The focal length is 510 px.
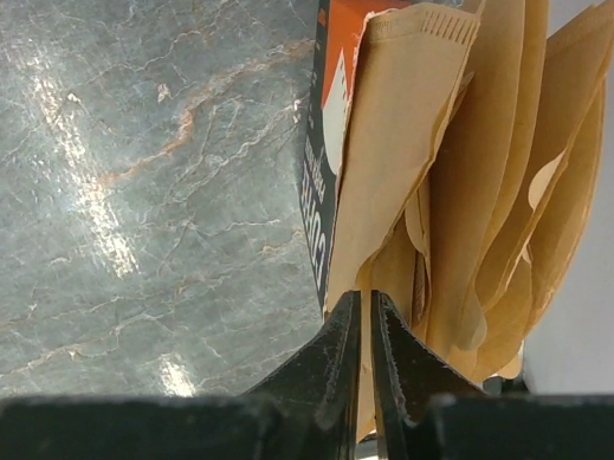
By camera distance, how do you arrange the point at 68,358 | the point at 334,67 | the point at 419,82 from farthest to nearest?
the point at 68,358 > the point at 334,67 > the point at 419,82

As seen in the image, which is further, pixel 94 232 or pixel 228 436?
pixel 94 232

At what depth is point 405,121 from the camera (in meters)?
0.139

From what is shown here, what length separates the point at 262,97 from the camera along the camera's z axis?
0.306m

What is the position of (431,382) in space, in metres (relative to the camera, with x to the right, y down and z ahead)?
(0.020, 0.025, 0.081)

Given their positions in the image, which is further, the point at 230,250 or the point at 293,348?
the point at 293,348

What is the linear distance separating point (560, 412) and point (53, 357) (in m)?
0.415

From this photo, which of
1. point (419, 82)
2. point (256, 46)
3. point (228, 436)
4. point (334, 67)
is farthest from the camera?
point (256, 46)

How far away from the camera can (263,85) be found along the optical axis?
30.2 centimetres

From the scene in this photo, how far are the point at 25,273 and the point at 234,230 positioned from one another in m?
0.137

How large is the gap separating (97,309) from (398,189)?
0.964ft

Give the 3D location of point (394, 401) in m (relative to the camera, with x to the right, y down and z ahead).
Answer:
(0.013, 0.025, 0.073)

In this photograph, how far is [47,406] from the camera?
0.036 m

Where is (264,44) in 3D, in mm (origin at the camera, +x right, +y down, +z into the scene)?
(-23, -103, 291)

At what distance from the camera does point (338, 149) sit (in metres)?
0.215

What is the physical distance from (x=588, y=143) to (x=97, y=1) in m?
0.252

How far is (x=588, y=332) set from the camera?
1.116 feet

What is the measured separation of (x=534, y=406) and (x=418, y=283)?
4.97 inches

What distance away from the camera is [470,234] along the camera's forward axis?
137mm

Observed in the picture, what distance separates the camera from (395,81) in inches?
5.91

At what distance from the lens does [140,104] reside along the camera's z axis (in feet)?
1.000

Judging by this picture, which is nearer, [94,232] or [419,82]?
[419,82]
